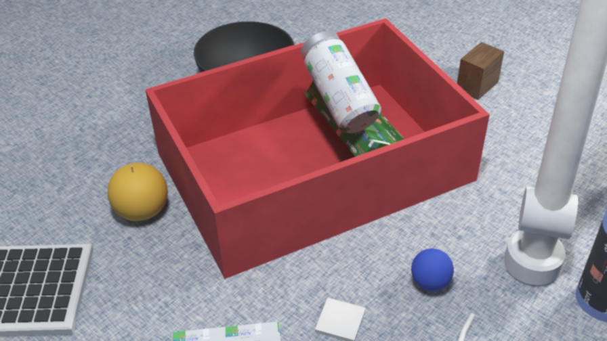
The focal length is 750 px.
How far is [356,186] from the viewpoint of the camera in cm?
93.1

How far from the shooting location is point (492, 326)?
2.858 ft

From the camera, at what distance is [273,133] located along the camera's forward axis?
1.123m

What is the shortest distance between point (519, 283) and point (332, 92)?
1.105 ft

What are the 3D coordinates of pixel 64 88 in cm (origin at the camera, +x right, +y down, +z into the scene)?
(-39.1, -13.4, 122.0)

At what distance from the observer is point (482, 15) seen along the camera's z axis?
135.4 cm

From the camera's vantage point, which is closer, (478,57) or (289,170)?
(289,170)

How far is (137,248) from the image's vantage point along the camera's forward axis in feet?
3.175

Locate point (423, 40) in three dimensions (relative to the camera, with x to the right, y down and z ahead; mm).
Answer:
(208, -227, 1300)

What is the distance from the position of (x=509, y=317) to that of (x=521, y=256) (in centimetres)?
7.6

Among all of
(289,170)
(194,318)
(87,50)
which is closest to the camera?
(194,318)

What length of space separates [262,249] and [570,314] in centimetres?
37.5

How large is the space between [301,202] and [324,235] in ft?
0.266

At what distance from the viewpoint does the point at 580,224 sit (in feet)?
3.227

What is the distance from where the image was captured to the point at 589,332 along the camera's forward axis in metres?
0.862

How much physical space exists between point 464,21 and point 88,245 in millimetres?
774

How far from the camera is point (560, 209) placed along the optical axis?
2.765 ft

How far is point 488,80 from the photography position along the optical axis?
117.1 centimetres

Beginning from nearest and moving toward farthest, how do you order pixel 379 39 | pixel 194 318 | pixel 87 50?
pixel 194 318 < pixel 379 39 < pixel 87 50

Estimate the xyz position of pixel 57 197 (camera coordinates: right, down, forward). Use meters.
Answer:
(-0.342, 0.037, 1.039)

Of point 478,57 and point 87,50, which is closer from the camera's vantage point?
point 478,57

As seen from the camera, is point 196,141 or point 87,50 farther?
point 87,50

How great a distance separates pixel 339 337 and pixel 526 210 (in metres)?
0.259
